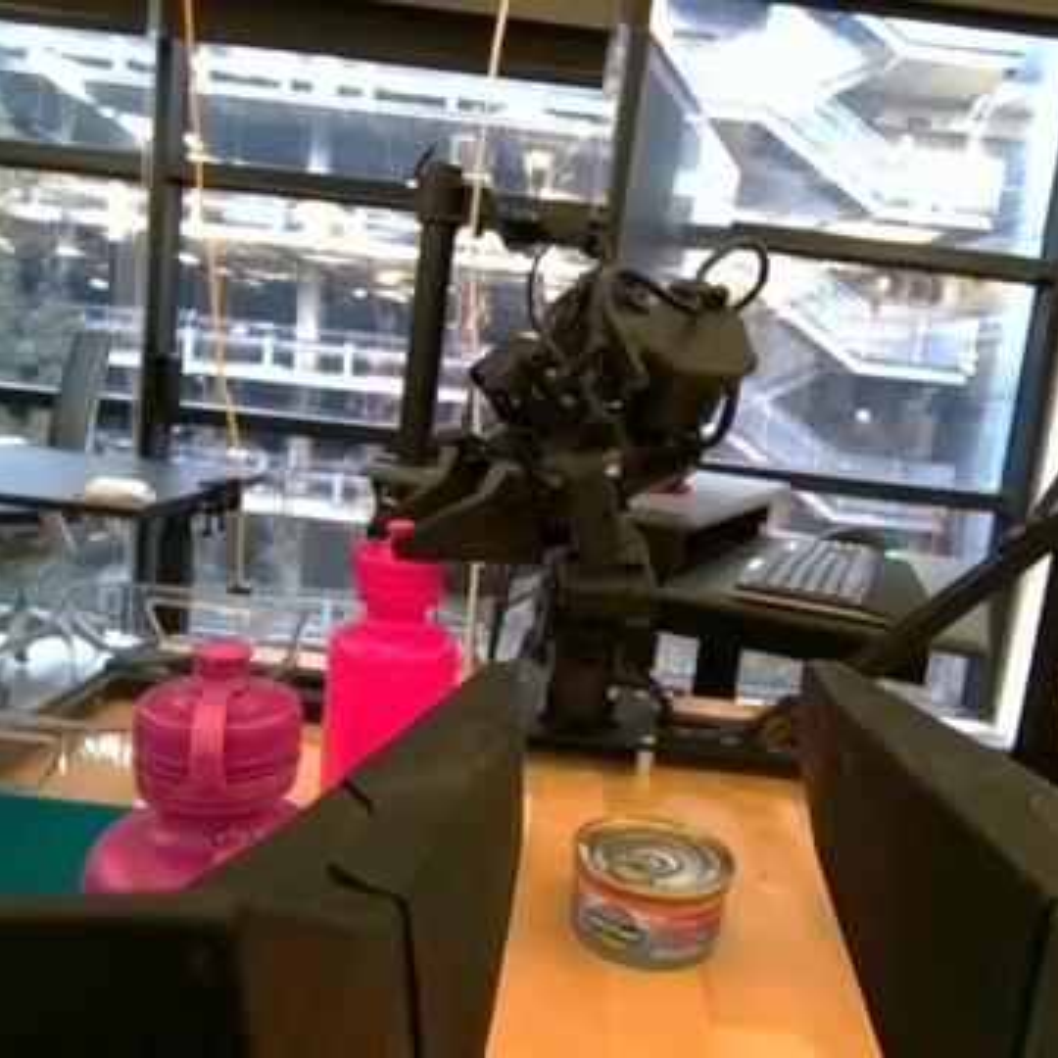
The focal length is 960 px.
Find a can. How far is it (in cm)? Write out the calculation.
Position in the image: (650, 862)
Opposite edges: (574, 888), (723, 897)
Size in pixels = sqrt((723 - 574)^2 + (897 - 888)^2) = 149 px
Physical size: about 7.6 cm
Depth = focal length * physical size / size in pixels = 960 * 7.6 / 149 = 49.0 cm
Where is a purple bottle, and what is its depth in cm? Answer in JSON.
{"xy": [218, 718], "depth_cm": 26.2}
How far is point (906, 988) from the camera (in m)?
0.079
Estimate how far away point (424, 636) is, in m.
0.512
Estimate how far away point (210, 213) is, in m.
3.367
